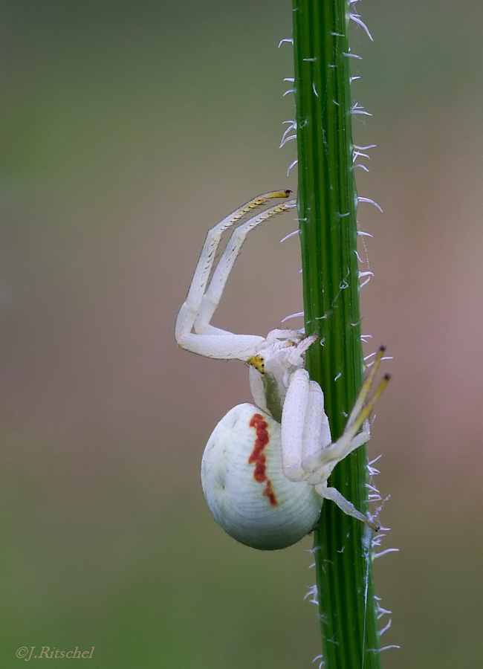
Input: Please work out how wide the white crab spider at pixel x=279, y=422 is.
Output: 0.8 centimeters
